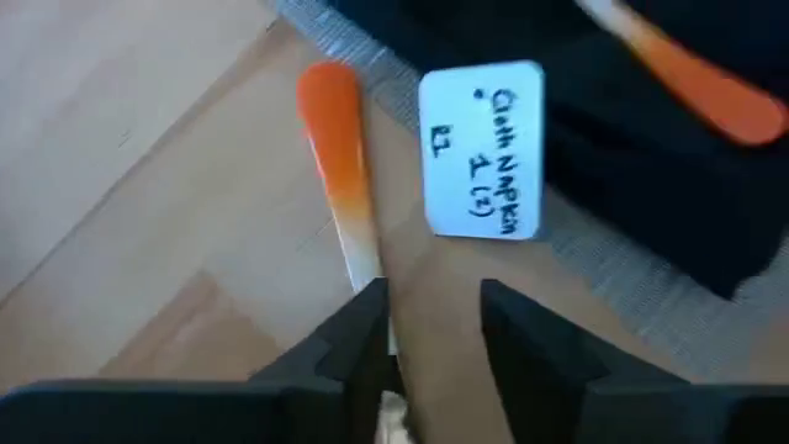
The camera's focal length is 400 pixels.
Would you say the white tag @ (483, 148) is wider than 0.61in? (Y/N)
Y
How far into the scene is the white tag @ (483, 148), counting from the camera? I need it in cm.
11.8cm or so.
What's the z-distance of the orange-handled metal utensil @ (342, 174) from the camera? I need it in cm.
Approximately 13.7cm.
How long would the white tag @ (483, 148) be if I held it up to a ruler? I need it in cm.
That's around 5.1cm.
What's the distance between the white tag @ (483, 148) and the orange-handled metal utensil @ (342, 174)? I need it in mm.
Looks like 49mm.
